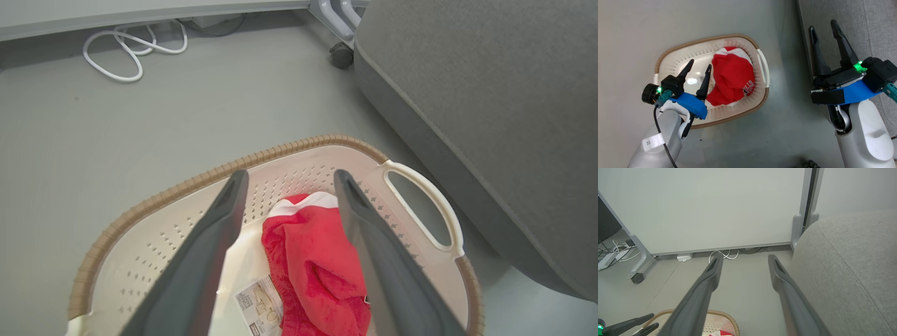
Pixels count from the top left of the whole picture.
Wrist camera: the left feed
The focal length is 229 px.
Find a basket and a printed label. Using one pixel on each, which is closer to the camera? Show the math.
Basket: at (154, 252), depth ≈ 21.0 cm
Printed label: at (259, 303), depth ≈ 27.5 cm
Comparison: 21.0 < 27.5
Answer: basket
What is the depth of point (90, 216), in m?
0.29
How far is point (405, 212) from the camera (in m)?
0.25
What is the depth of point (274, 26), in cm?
62.4
